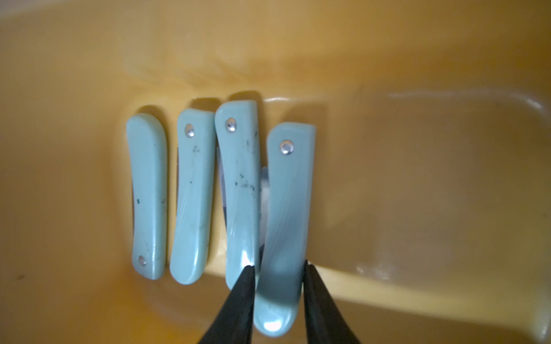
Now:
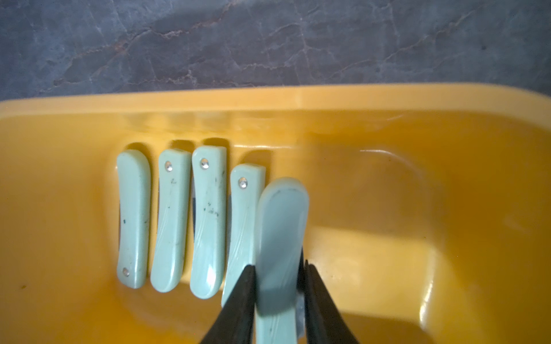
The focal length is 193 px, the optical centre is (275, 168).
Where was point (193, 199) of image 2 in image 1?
[220, 171]
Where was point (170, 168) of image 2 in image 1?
[191, 134]
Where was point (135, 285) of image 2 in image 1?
[153, 276]
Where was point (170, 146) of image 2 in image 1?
[191, 106]
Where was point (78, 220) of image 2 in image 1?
[84, 198]
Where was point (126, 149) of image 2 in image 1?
[137, 112]
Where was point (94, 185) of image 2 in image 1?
[101, 157]
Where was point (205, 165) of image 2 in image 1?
[232, 127]
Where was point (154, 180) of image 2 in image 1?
[171, 151]
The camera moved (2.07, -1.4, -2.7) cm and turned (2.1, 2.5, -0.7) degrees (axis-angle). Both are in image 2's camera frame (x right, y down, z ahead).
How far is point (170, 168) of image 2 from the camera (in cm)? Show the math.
Same point in image 1: (191, 134)
Lens distortion: small
Corrected for the turn = (191, 134) rotated by (-2.1, -2.5, 0.7) degrees = (182, 140)
Shift in y = 140 − 168 = -28 px
Pixels from centre = 140 − 168 = -28 px
Depth = (focal length × move down − pixels from centre × move ahead) / shift = (193 × (-1.4) − (-28) × (-2.7)) / (-28) = (-270.2 − 75.6) / (-28) = -345.8 / (-28) = 12.3 cm
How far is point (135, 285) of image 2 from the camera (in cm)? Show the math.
Same point in image 1: (153, 276)
Lens distortion: small, but non-square pixels can throw off triangulation
Estimated depth ≈ 14.6 cm
